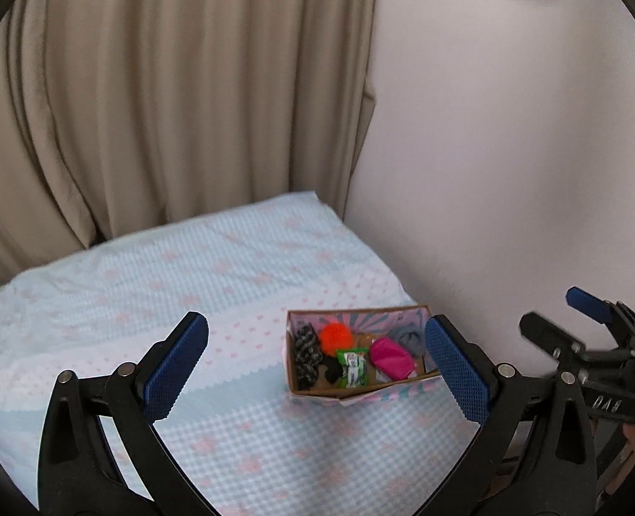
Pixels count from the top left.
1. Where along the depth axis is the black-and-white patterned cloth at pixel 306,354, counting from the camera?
49.5 cm.
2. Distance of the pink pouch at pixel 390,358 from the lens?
47.7 cm.
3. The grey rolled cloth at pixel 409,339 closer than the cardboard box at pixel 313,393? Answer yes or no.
No.
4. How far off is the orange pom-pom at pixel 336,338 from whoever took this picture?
51.9 cm.
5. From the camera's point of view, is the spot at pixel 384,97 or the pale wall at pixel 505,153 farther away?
The spot at pixel 384,97.
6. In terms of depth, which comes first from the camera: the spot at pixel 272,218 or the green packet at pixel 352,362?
The green packet at pixel 352,362.
